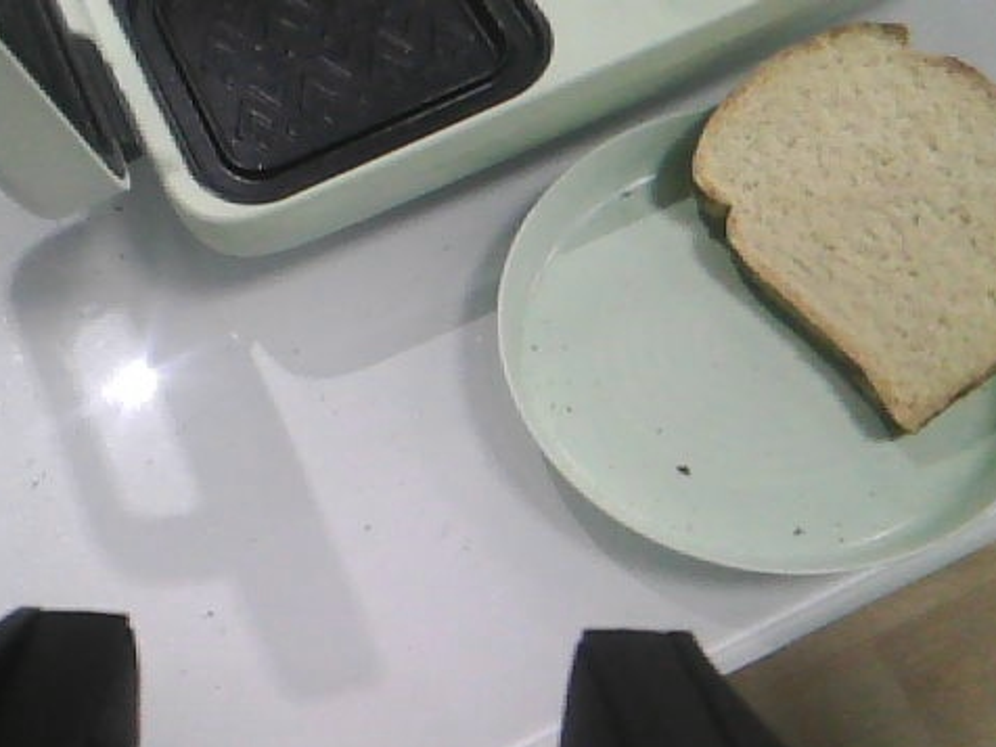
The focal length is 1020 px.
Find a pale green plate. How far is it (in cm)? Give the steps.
Location: (628, 419)
Edges: (530, 209), (945, 538)
Apparent size = sqrt((945 - 530)^2 + (538 - 209)^2) = 530 px
True size: about 17.8 cm
Distance from the camera = focal length * true size / apparent size = 1020 * 17.8 / 530 = 34.3 cm
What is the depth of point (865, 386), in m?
0.352
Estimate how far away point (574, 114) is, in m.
0.375
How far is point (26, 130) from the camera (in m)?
0.276
